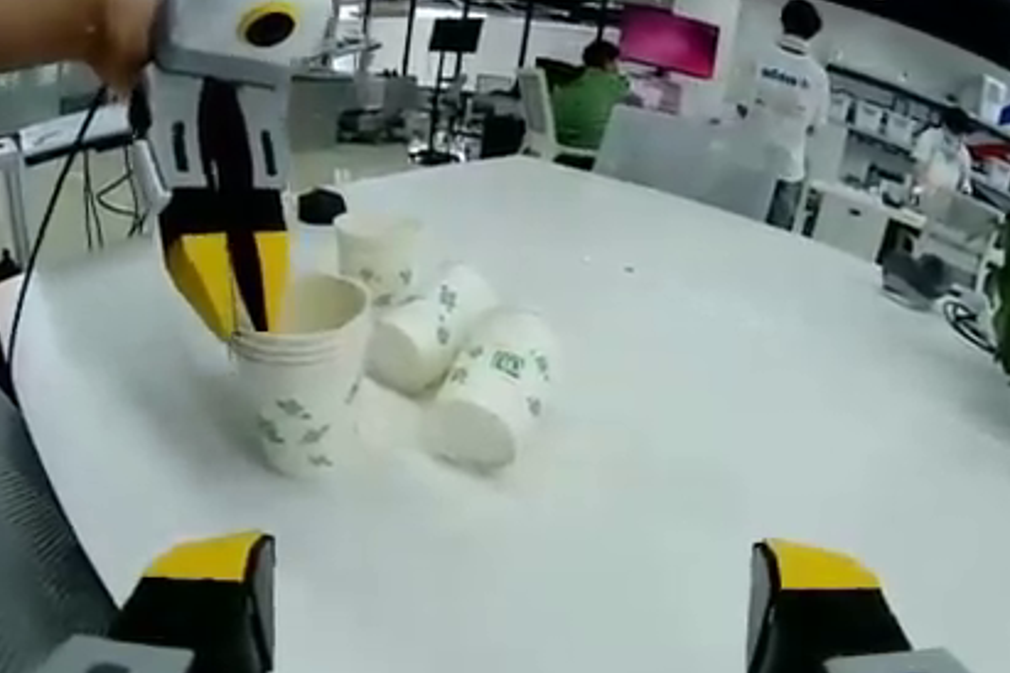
est. length of the white paper cup at (487, 411) ... 0.097m
the white paper cup at (487, 411) width across ... 0.053m
